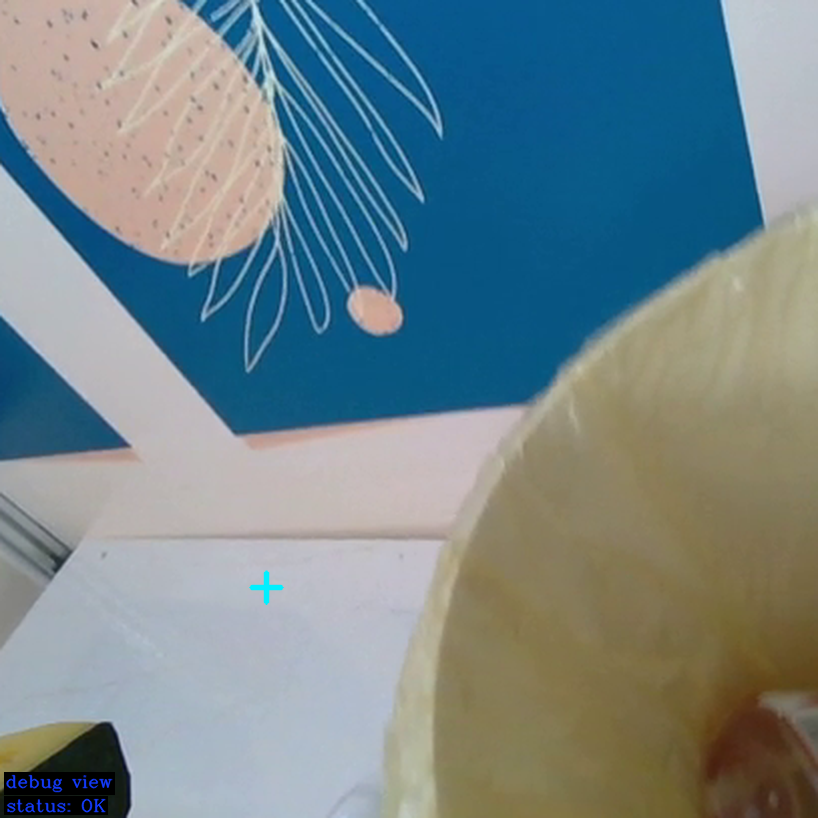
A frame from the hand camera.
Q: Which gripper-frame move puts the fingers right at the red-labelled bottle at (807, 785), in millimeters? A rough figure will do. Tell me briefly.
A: Should be 102 millimeters right, 141 millimeters down and 126 millimeters forward.
